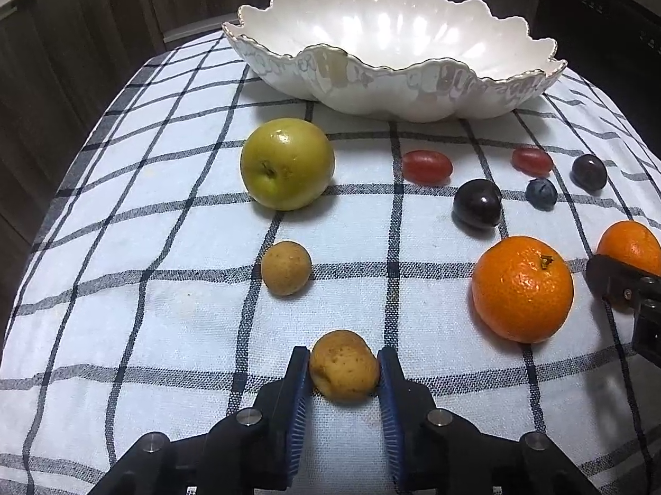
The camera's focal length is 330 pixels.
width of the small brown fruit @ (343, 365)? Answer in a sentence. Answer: The small brown fruit @ (343, 365) is approximately 0.9 in in width.
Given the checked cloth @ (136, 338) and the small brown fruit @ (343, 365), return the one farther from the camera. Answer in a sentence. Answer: Between the checked cloth @ (136, 338) and the small brown fruit @ (343, 365), the greater distance from the camera belongs to the checked cloth.
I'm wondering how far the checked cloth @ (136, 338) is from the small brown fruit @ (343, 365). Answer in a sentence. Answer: The Euclidean distance from the small brown fruit @ (343, 365) to the checked cloth @ (136, 338) measures 4.1 in.
